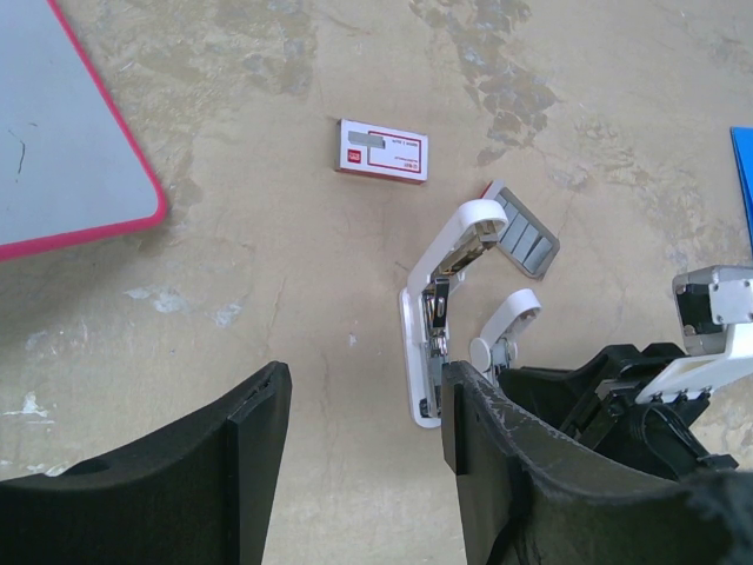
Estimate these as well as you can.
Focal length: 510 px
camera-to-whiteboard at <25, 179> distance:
226 mm
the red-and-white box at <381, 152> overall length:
67 mm
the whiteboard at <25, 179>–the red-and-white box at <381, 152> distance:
219 mm
